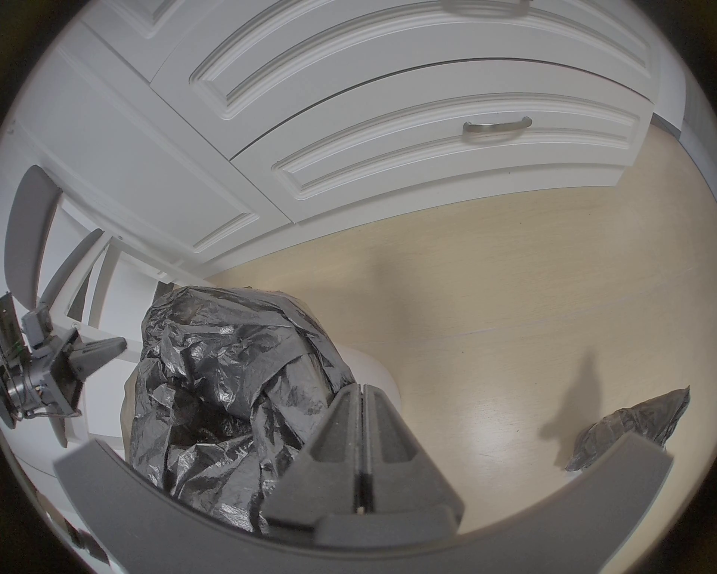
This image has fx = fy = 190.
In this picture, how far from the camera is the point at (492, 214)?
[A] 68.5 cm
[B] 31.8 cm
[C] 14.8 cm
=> B
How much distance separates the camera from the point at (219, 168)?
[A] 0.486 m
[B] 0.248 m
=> B
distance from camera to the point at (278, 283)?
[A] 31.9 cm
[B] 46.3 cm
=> B
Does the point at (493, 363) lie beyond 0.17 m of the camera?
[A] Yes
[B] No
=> A
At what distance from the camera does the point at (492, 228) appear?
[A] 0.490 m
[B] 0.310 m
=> B
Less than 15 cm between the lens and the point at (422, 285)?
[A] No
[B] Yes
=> A
